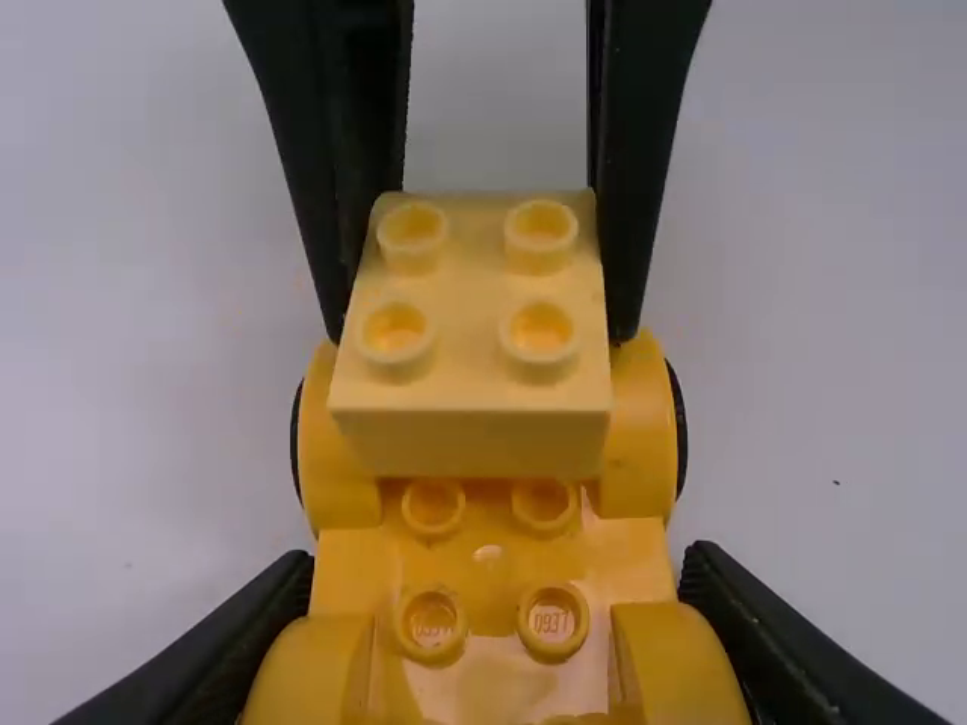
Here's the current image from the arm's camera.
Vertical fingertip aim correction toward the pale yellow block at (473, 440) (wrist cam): Up
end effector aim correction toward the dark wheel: Right: 3 cm and up: 2 cm
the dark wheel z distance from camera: 9 cm
